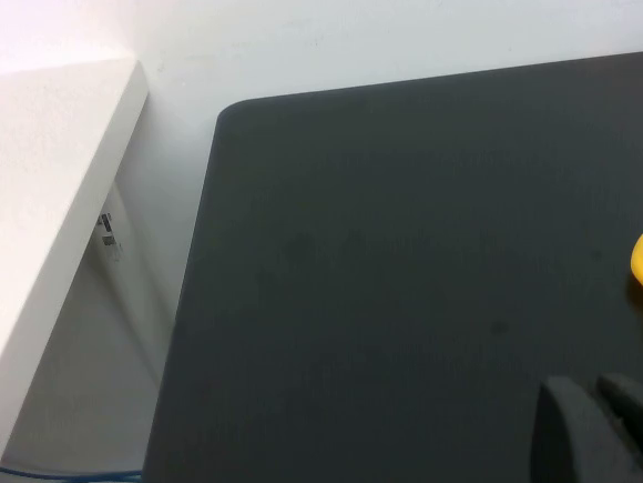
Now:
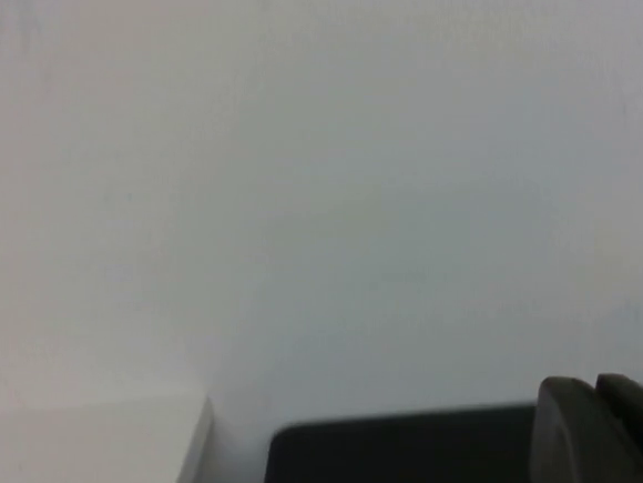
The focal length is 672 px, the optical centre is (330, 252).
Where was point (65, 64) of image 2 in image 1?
out of view
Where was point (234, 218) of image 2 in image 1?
out of view
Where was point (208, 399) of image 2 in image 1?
[139, 67]
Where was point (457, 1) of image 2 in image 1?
out of view
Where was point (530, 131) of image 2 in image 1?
out of view
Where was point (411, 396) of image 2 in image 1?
[377, 65]
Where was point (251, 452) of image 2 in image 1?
[195, 134]
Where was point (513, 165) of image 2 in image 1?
out of view
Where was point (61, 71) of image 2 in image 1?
out of view
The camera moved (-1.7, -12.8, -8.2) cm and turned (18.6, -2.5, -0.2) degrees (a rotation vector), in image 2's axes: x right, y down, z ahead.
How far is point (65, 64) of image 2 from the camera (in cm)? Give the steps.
In image 1: out of view, so can't triangulate
Depth by eye ≈ 61.6 cm
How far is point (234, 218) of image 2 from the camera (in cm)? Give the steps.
In image 1: out of view, so can't triangulate
Depth by eye ≈ 67.9 cm
